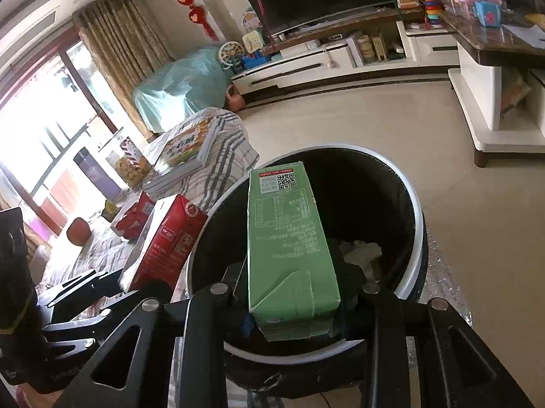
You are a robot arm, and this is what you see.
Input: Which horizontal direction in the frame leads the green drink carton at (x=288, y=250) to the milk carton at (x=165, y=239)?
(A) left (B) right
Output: A
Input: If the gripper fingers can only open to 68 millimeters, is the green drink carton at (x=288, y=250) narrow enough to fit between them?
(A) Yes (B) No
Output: A
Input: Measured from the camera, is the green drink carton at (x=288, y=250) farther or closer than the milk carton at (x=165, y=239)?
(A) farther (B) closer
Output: B
